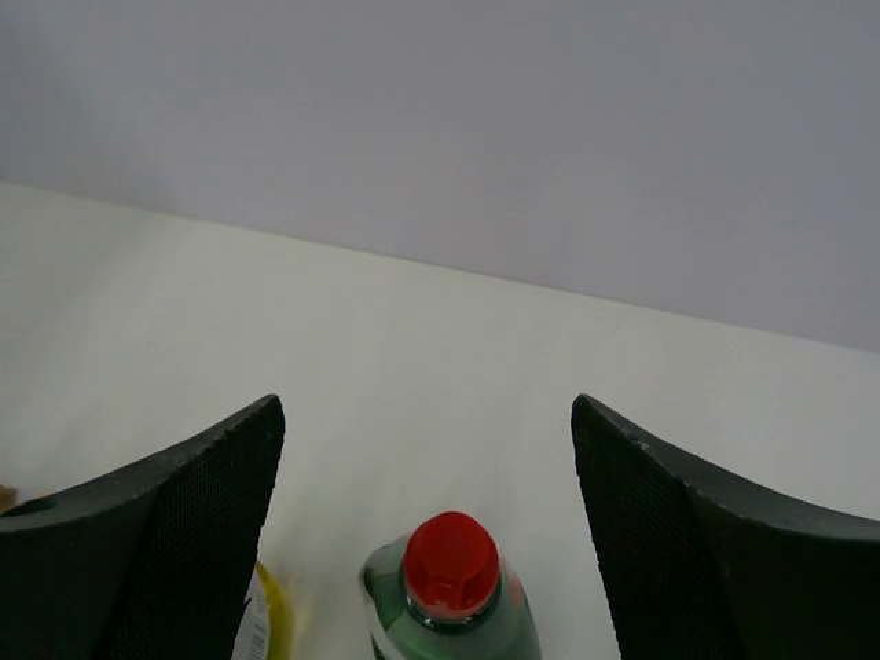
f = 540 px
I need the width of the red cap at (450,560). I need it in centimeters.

Around 3.1 centimeters

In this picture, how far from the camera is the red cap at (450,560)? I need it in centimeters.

Around 16.1 centimeters

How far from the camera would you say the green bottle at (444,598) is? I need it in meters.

Around 0.160 meters

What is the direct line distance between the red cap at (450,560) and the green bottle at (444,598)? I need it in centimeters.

Around 1.1 centimeters

